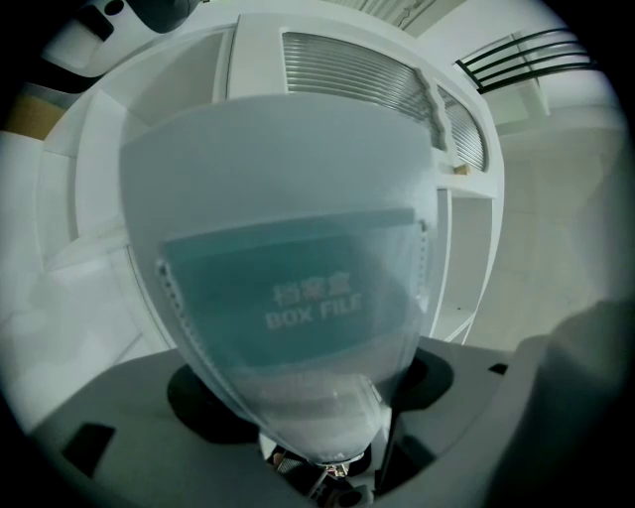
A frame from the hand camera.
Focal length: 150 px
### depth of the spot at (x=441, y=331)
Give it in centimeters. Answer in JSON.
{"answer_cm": 34.7}

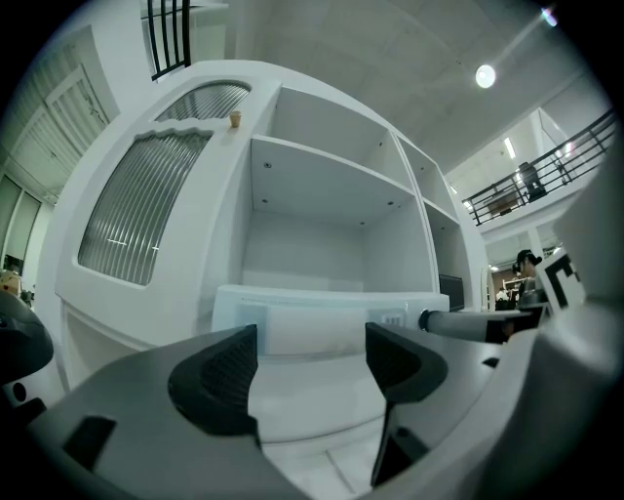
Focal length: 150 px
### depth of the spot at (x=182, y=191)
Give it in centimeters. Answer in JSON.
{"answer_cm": 13.9}

